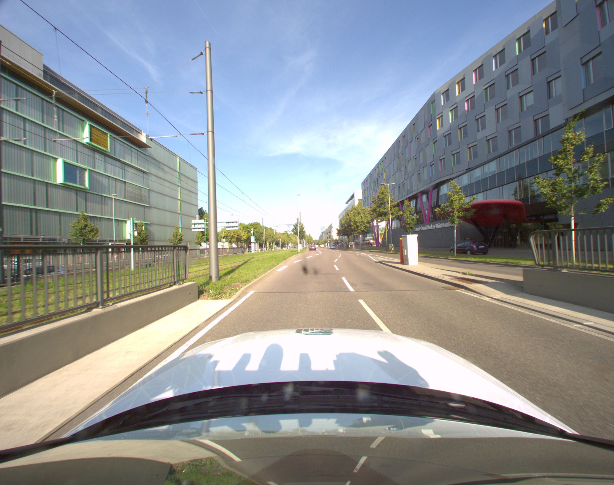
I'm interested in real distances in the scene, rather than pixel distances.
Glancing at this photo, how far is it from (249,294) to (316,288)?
219 cm

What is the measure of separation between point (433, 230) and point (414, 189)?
1190 centimetres

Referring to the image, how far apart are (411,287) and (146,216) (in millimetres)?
55765

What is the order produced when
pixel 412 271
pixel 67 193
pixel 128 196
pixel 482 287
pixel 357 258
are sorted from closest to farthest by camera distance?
pixel 482 287
pixel 412 271
pixel 357 258
pixel 67 193
pixel 128 196

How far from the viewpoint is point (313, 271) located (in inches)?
502

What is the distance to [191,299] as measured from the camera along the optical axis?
238 inches

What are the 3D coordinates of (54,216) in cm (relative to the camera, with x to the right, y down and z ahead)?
(-3448, -324, 3084)

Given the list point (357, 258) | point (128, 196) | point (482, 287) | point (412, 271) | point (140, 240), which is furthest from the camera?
point (128, 196)

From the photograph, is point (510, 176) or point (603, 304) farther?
point (510, 176)

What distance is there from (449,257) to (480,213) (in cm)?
1469

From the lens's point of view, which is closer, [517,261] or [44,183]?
[517,261]

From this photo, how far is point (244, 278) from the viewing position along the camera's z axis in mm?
8884

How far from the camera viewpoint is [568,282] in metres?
5.24

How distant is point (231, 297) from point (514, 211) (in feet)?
101

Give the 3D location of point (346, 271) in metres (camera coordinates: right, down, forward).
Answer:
(1.91, 1.59, 12.33)

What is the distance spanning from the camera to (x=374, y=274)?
422 inches

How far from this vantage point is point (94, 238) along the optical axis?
29852 millimetres

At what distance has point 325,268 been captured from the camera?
46.3 feet

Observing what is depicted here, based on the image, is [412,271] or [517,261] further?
[517,261]

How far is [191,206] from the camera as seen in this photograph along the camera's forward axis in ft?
218

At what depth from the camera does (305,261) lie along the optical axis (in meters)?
19.8

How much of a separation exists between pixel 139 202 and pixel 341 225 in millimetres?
56255

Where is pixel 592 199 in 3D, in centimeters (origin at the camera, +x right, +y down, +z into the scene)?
(2315, -335, 1893)
